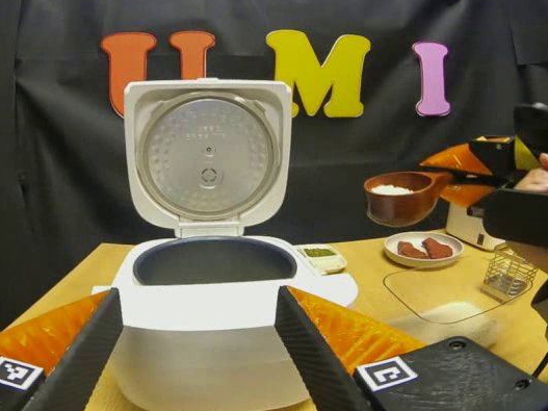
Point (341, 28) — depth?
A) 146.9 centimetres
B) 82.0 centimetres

B)

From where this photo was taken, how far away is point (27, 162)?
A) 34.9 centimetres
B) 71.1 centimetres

B)

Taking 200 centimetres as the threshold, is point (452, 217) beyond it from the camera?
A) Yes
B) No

B)

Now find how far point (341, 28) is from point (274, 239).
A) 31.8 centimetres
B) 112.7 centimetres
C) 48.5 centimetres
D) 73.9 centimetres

D)

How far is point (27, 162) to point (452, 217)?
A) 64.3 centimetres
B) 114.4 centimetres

B)

